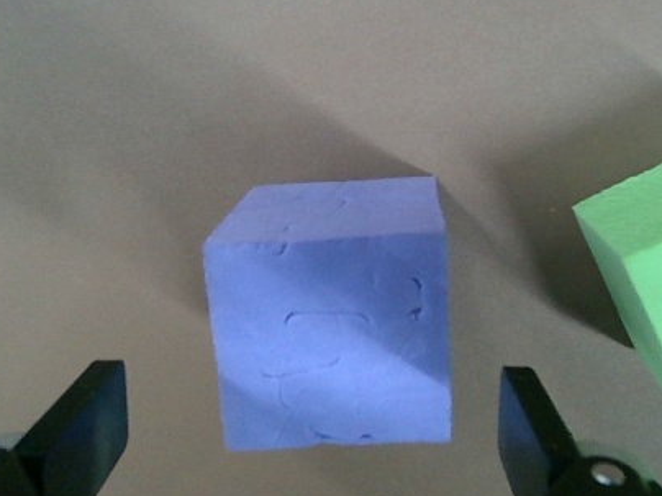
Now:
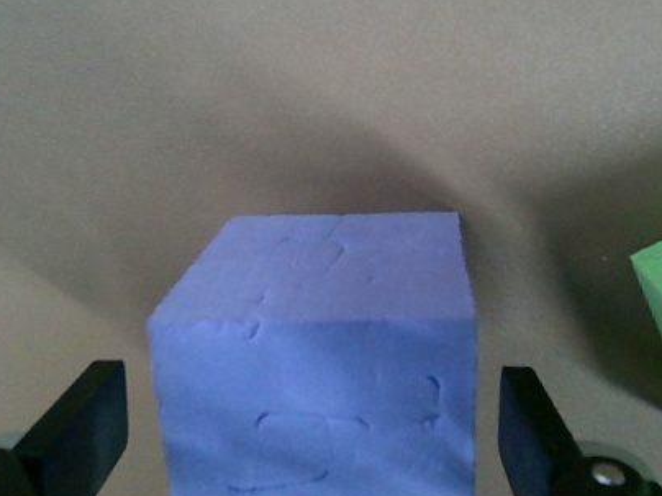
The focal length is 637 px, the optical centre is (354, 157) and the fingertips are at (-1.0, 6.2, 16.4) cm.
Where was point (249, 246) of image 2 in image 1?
[271, 202]
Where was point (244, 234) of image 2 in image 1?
[266, 195]
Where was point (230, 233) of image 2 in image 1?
[254, 195]
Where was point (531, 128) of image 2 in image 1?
[490, 107]
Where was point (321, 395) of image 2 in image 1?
[333, 297]
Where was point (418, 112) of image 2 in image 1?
[400, 97]
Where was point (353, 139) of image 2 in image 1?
[348, 122]
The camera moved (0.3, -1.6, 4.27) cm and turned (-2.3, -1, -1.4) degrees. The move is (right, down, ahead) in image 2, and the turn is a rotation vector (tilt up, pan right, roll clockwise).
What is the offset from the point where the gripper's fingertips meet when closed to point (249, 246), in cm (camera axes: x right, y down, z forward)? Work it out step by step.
In image 1: (271, 202)
Lens distortion: small
Without the rotation = (271, 202) rotated by (2.3, 1, 1.4) degrees = (282, 174)
Parallax in y = 174 - 246 = -72 px
Pixels from centre = 174 - 157 = 17 px
Depth = (focal length * move down - pixels from centre * move ahead) / parallax = (637 * (-1.6) - 17 * 4.27) / (-72) = (-1019.2 - 72.59) / (-72) = -1091.79 / (-72) = 15.2 cm
Right of the camera = (x - centre x) * depth / focal length = (249 - 354) * 15.2 / 637 = -2.5 cm
Down from the camera = (y - centre y) * depth / focal length = (246 - 157) * 15.2 / 637 = 2.1 cm
From the fingertips = (right, down, depth) - fingertips = (-2.5, 2.1, 15.2) - (-1.0, 6.2, 16.4) = (-1.5, -4.1, -1.2) cm
Between the fingers? no
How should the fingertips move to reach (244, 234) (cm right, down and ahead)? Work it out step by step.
In image 1: (266, 195)
Lens distortion: small
Without the rotation = (266, 195) rotated by (2.3, 1, 1.4) degrees = (277, 167)
Parallax in y = 167 - 234 = -67 px
Pixels from centre = 167 - 157 = 10 px
Depth = (focal length * move down - pixels from centre * move ahead) / parallax = (637 * (-1.6) - 10 * 4.27) / (-67) = (-1019.2 - 42.7) / (-67) = -1061.9 / (-67) = 15.8 cm
Right of the camera = (x - centre x) * depth / focal length = (244 - 354) * 15.8 / 637 = -2.7 cm
Down from the camera = (y - centre y) * depth / focal length = (234 - 157) * 15.8 / 637 = 1.9 cm
From the fingertips = (right, down, depth) - fingertips = (-2.7, 1.9, 15.8) - (-1.0, 6.2, 16.4) = (-1.7, -4.3, -0.6) cm
Between the fingers? no
